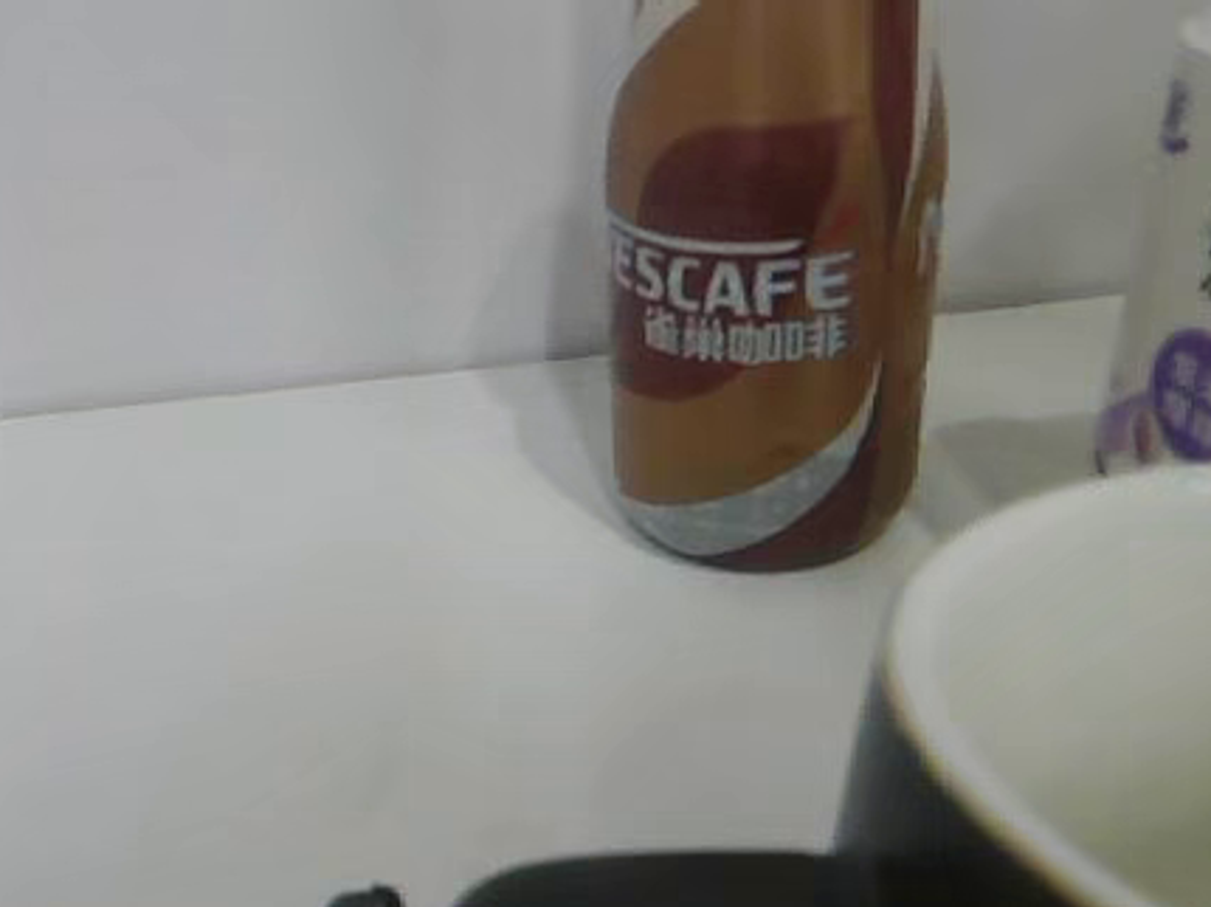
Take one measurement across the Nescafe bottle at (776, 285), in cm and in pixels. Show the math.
Actual size ≈ 5.3 cm
Edge pixels: (615, 285), (933, 285)
Size in the image = 933 - 615 = 318 px
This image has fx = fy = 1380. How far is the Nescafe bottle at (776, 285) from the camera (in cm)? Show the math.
Depth = focal length · actual size / size in the image = 1380 · 5.3 / 318 = 23.0 cm
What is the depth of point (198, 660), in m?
0.253
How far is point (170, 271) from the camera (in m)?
0.325
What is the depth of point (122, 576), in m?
0.279
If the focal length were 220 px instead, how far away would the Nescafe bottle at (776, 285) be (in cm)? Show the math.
Depth = focal length · actual size / size in the image = 220 · 5.3 / 318 = 3.7 cm
